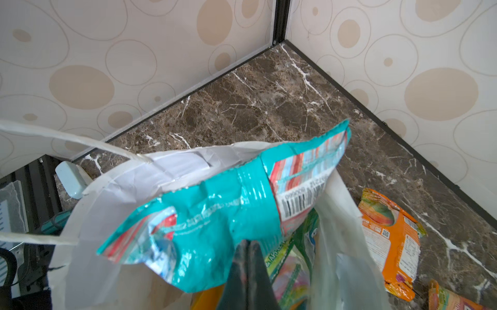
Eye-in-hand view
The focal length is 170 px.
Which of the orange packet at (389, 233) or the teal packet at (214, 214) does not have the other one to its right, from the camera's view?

the orange packet

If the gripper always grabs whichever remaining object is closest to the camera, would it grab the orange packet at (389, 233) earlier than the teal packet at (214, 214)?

no

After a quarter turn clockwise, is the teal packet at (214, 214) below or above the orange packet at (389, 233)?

above

